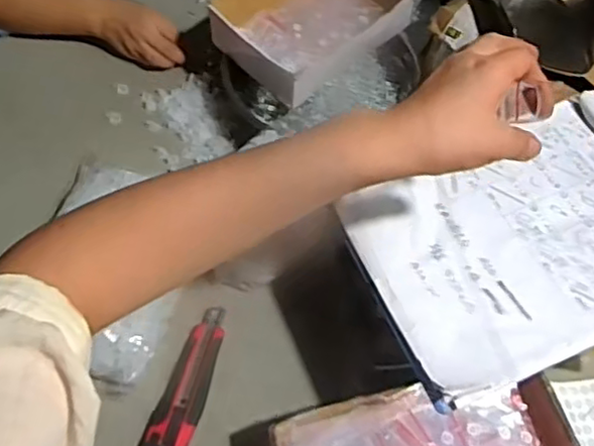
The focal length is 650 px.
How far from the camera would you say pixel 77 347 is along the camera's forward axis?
350 millimetres

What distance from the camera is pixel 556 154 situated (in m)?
0.62

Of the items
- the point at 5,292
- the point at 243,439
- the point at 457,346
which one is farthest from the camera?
the point at 243,439

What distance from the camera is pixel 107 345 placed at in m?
0.61

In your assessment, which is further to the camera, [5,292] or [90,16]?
[90,16]

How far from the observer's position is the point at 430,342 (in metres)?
0.53

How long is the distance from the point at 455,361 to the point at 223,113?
1.444ft

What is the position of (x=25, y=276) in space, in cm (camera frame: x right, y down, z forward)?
(-14.9, 2.7, 37.0)

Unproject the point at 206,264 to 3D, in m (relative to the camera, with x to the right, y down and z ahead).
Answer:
(-0.054, 0.023, 0.399)

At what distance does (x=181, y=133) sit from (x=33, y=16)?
24.6cm

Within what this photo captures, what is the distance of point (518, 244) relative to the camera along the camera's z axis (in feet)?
1.87

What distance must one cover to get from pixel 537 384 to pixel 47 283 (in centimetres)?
44.6

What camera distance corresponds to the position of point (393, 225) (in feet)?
1.89

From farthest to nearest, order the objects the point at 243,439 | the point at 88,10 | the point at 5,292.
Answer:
1. the point at 88,10
2. the point at 243,439
3. the point at 5,292

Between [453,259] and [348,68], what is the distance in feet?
1.12

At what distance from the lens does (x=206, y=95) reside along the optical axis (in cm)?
83.2

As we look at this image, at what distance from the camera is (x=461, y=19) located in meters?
0.72

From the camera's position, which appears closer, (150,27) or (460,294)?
(460,294)

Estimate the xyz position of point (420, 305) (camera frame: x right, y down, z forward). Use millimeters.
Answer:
(101, 64, 545)

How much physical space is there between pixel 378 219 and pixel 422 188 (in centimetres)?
5.2

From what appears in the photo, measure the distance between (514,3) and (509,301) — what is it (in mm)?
404

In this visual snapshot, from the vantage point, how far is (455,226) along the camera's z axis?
0.58 metres
